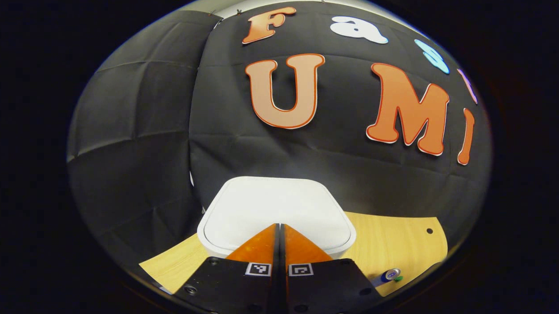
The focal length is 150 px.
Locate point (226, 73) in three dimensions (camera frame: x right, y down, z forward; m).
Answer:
(-0.269, -0.482, 0.569)

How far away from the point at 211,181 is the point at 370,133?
0.88 meters

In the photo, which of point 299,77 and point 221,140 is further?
point 221,140

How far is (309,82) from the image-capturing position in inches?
17.63

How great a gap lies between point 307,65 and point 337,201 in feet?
2.28

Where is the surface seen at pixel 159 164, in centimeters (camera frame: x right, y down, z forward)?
(-60.8, 3.9, 53.5)

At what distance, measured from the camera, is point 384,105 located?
36.8cm

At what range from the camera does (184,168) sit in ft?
2.28

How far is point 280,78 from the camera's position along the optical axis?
50.7 cm

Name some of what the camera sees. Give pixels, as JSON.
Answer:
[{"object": "can", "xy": [388, 275]}, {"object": "white bin", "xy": [276, 209]}]

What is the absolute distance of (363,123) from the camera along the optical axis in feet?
1.44

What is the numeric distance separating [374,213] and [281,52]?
3.225ft

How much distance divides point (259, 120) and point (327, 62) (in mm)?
407

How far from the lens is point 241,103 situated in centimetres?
61.0

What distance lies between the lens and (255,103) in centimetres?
58.8

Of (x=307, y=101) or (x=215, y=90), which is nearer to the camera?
(x=307, y=101)

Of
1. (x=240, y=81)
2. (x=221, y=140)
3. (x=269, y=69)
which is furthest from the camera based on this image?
(x=221, y=140)

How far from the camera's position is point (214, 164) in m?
0.76
